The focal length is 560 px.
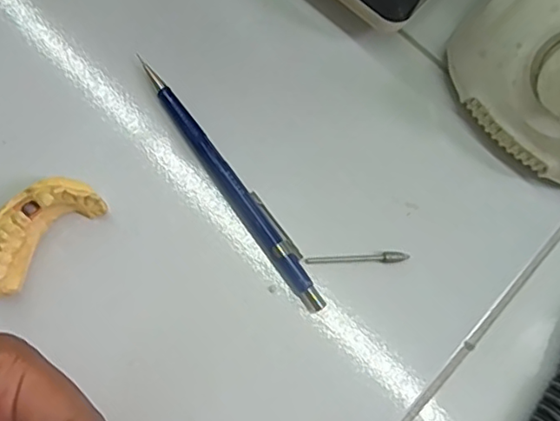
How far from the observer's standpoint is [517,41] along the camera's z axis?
237mm

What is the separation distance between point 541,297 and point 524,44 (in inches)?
4.35

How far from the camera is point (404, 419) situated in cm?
24.4

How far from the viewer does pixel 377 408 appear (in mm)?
243

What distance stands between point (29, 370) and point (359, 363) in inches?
5.32

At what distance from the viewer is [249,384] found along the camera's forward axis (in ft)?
0.790

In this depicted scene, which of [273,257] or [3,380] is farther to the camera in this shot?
[273,257]

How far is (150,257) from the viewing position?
246 millimetres

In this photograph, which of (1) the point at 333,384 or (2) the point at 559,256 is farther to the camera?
(2) the point at 559,256

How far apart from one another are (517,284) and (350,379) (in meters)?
0.088

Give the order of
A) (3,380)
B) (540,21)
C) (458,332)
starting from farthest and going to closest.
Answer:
(458,332), (540,21), (3,380)

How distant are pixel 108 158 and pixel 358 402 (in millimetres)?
153

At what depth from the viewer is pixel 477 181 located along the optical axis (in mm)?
274

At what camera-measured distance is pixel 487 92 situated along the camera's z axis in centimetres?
25.4

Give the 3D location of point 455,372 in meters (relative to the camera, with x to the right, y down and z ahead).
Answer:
(0.074, 0.069, 0.251)

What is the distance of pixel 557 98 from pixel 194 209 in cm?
15.4

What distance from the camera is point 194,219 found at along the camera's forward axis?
251 mm

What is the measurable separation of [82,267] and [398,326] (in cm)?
14.2

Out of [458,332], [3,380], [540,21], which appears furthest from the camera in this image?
[458,332]

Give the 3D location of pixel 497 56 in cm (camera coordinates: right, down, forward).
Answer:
(9.2, -6.6, 24.6)

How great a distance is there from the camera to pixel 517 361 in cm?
25.3

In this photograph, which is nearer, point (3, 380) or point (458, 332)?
point (3, 380)

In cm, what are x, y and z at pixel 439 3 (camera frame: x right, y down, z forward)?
(8.1, -10.5, 28.8)
